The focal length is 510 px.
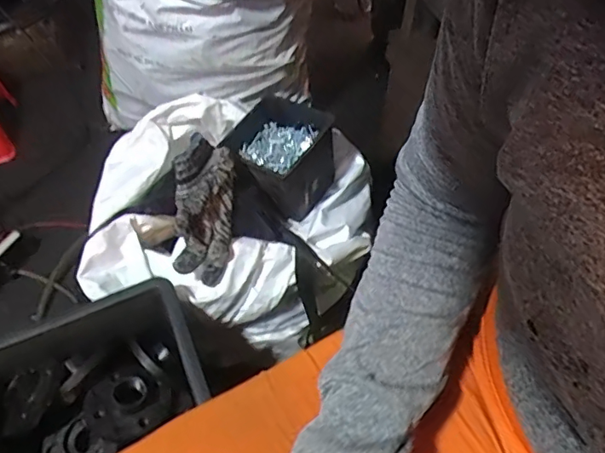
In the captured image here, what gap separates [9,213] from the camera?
127.5cm

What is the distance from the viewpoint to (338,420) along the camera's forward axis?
345mm

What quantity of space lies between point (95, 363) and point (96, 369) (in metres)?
0.016

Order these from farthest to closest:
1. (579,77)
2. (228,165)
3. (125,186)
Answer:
(125,186), (228,165), (579,77)

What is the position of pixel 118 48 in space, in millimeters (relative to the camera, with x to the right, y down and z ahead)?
(-342, -329, 947)

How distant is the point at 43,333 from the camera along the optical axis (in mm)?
613

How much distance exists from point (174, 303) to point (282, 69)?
0.564 m

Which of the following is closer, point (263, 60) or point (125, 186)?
point (125, 186)

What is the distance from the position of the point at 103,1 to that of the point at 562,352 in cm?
97.0

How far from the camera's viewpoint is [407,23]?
30.84 inches

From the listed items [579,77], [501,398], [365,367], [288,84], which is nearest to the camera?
[579,77]

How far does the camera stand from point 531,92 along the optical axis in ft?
0.677

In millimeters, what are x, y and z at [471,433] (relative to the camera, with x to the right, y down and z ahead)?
(131, 161, 397)

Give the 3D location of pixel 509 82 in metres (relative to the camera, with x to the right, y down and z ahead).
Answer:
(0.089, -0.062, 0.221)

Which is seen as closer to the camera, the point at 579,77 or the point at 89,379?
the point at 579,77

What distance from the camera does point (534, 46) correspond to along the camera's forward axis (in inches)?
7.94

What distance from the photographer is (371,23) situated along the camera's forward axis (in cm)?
143.7

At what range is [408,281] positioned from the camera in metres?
0.376

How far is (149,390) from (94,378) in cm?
6.8

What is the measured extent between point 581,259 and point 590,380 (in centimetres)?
6.5

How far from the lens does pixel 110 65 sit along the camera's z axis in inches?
38.44

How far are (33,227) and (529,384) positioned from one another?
0.971 m

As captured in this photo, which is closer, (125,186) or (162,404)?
(162,404)
